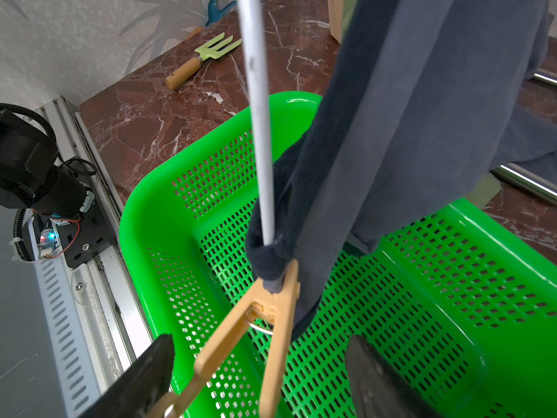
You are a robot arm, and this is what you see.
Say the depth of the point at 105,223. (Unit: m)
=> 0.331 meters
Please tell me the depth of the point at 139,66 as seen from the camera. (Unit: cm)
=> 56.6 centimeters
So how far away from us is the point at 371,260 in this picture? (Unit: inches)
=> 11.2 inches
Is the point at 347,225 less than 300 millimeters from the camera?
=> yes
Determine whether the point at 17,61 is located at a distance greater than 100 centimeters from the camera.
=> no
